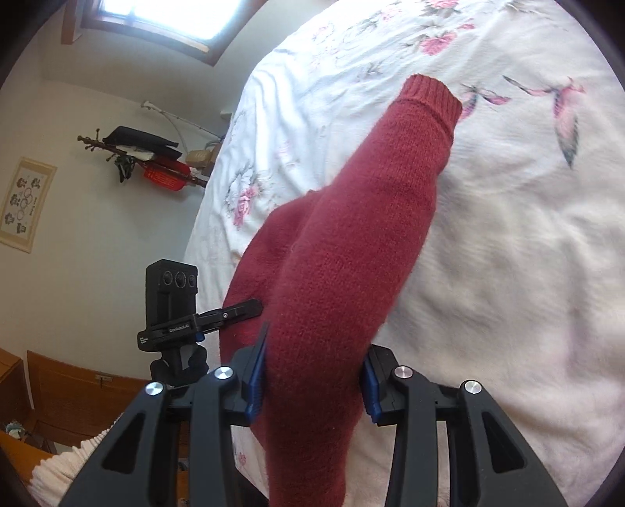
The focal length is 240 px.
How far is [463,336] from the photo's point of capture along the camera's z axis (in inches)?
5.64

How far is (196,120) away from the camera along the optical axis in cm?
205.8

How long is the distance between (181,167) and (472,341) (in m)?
2.401

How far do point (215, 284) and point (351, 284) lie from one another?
19.79 inches

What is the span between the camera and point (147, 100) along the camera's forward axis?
159.4 centimetres

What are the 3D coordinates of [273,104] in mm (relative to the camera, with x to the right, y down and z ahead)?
(-133, -547, 672)

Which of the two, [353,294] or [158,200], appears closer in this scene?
[353,294]

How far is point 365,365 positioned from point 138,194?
2.529 m

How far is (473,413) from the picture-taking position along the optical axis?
0.052 m

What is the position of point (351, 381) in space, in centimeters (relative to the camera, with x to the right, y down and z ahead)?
(1.7, 5.0, 9.5)

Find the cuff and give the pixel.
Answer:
(430, 97)

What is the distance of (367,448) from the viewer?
16.8cm

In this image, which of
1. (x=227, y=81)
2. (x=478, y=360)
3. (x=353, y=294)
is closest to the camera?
(x=353, y=294)

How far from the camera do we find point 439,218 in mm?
191

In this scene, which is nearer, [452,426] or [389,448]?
[452,426]

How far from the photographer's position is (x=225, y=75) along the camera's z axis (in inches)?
61.35

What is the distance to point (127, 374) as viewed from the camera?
1802 millimetres

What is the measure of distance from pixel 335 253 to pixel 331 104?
0.442m
